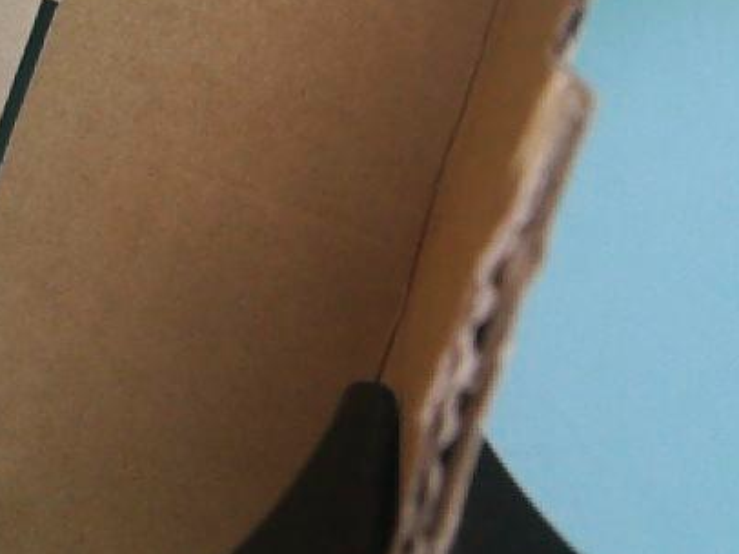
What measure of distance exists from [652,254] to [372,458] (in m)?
0.190

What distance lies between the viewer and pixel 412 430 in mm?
104

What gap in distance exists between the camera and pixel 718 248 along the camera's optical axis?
0.895 ft

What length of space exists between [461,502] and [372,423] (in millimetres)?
19

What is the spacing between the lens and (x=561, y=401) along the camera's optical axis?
0.835 feet

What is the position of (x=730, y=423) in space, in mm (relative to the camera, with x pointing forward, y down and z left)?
(269, 43, -107)

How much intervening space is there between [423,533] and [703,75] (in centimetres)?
23.0

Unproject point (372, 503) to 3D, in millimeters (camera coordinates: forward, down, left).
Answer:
(90, 22, 0)

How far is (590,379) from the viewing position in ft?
0.845

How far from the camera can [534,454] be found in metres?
0.251

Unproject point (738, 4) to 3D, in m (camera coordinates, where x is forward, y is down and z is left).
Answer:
(0.282, -0.087, -0.118)

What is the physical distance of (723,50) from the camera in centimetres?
27.9

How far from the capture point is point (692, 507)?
0.864ft

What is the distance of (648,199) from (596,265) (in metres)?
0.027

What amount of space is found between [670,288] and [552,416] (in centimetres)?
5.4

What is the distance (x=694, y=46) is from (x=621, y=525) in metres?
0.146

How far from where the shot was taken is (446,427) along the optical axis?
0.102m

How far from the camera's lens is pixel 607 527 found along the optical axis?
255 millimetres
